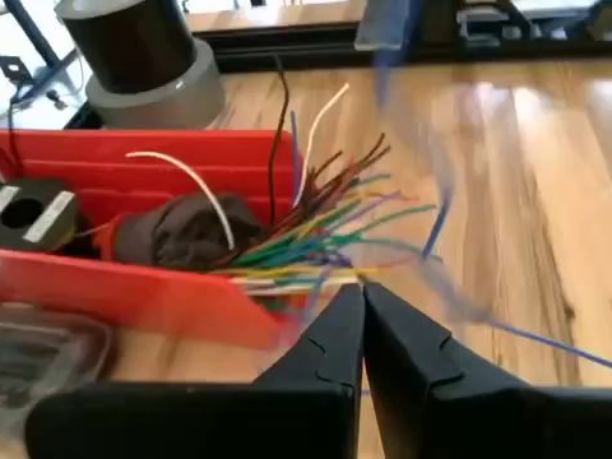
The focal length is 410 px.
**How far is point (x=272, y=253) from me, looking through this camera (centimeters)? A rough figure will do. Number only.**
23

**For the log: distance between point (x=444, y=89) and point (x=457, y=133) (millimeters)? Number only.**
71

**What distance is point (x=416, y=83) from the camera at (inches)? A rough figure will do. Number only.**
17

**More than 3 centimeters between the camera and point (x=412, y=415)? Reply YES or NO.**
YES

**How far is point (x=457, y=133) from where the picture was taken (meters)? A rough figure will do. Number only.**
0.37

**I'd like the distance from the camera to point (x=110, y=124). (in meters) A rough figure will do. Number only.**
0.42

